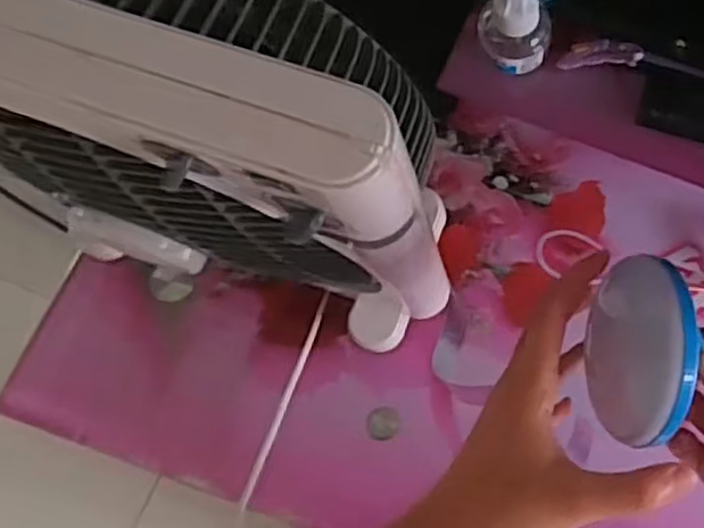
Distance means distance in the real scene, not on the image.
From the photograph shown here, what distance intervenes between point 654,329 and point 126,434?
1.540 ft

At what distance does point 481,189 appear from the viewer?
661 mm

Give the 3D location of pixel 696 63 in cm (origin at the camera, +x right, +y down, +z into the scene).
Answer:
(21.4, -12.6, 43.6)

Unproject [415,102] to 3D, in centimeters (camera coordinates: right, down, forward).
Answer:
(3.7, -9.3, 43.9)

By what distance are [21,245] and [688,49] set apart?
4.742ft

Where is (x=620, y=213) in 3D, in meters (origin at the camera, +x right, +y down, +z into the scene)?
(0.233, -0.043, 0.635)

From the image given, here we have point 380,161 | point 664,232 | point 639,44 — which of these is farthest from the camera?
point 664,232

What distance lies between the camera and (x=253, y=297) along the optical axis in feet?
2.281

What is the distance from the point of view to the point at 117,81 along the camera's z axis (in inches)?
12.75

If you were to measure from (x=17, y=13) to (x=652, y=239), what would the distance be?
1.633 feet

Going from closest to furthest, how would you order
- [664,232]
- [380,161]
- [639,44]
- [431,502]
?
1. [380,161]
2. [431,502]
3. [639,44]
4. [664,232]

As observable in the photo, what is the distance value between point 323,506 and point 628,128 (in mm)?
379

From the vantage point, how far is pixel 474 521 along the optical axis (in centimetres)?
33.5

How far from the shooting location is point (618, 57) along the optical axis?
0.446 meters

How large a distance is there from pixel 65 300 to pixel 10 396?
0.261ft

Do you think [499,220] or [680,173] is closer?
[680,173]

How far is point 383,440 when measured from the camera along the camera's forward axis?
647 mm

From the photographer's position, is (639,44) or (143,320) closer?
(639,44)

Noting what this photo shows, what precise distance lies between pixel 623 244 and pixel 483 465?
1.173 ft

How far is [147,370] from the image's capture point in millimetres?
692

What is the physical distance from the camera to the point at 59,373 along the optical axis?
2.268ft

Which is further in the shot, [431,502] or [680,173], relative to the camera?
[680,173]

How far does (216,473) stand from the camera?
25.66 inches
